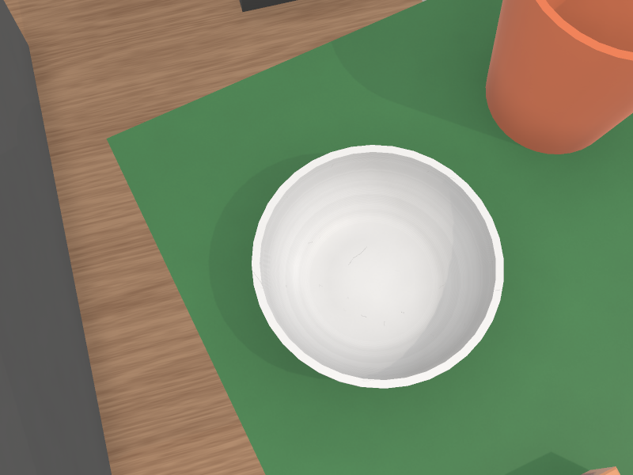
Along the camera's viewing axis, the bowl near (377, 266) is 35.0 cm out.
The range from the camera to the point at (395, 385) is 30.8 cm.
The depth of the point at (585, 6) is 36.4 cm.
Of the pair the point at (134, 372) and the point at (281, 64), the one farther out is the point at (134, 372).
